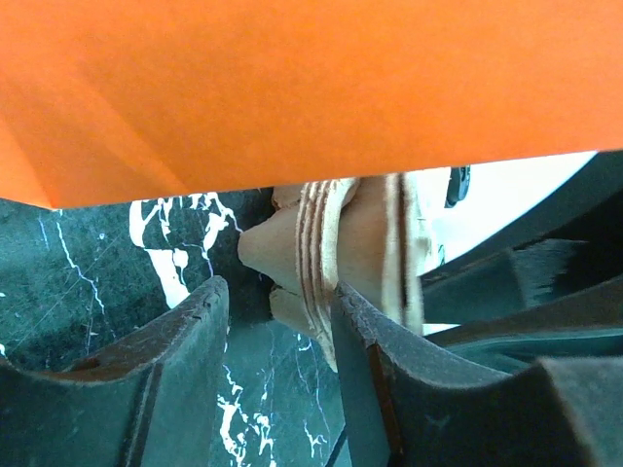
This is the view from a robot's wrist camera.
closer to camera (pixel (501, 347) vs the orange paper bag at (288, 77)): The orange paper bag at (288, 77).
pixel (488, 339) observed depth: 14.2 cm.
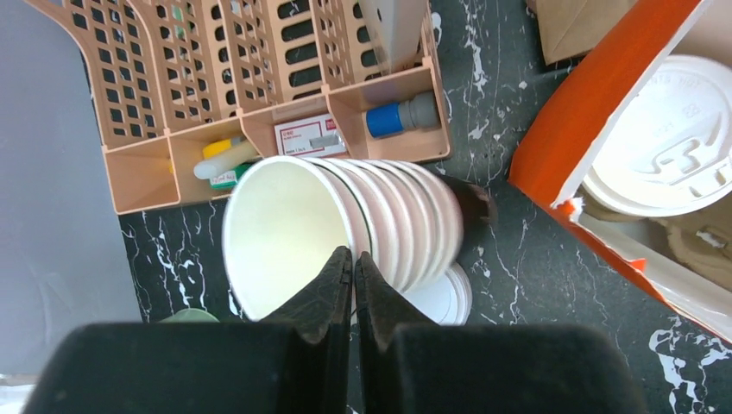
closer to camera (pixel (682, 179) vs pixel (248, 28)): Pixel (682, 179).
pixel (511, 63) observed depth: 32.8 cm.
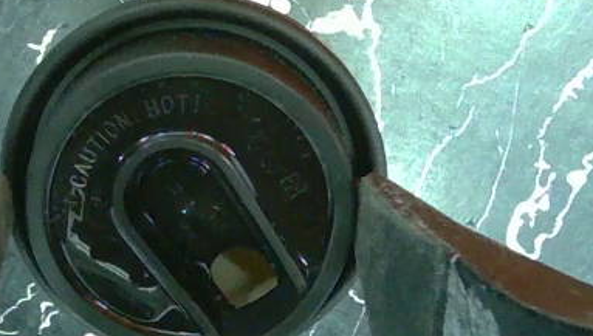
closer to camera (pixel (390, 61) vs the black lid at (181, 180)): The black lid at (181, 180).
pixel (584, 209) observed depth: 28.4 cm.
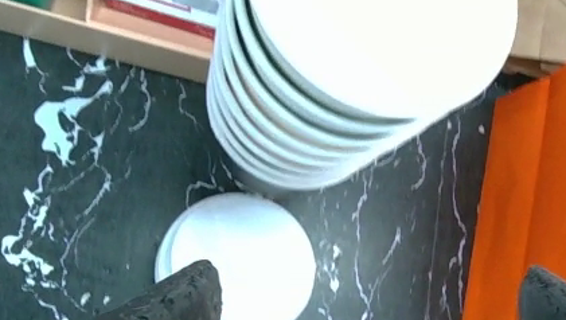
closer to camera (pixel (278, 245) vs pixel (490, 73)): Pixel (490, 73).
the white round lid at (235, 268) observed depth: 33.4 cm.
